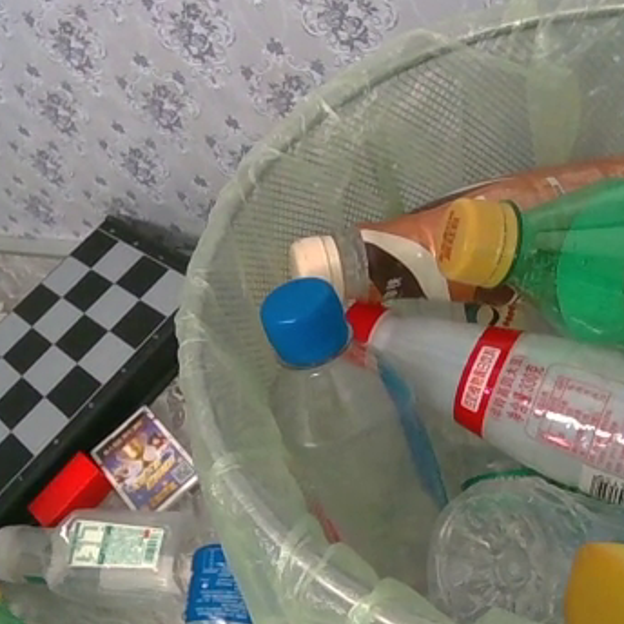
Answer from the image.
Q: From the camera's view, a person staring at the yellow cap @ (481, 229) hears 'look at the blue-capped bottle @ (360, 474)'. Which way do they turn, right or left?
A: left
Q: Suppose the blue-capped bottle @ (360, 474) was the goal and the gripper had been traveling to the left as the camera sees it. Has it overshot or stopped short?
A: overshot
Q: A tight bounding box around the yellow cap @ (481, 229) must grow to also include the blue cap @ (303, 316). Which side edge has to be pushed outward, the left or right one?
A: left
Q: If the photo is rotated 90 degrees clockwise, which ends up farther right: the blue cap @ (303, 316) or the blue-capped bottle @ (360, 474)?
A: the blue cap
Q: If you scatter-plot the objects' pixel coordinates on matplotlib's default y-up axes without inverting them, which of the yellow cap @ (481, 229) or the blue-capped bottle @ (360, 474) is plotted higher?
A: the blue-capped bottle
